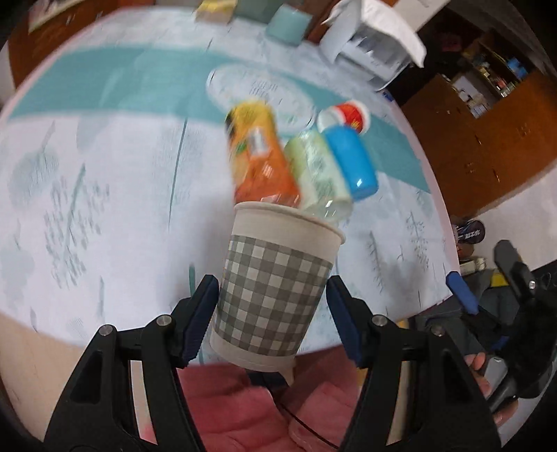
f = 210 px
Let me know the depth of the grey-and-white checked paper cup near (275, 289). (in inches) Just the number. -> 5
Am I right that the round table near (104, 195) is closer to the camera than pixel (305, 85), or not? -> Yes.
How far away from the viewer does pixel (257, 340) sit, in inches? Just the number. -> 5
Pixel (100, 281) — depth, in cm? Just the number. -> 18
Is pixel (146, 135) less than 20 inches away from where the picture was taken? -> Yes.
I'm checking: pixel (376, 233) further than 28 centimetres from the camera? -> Yes.
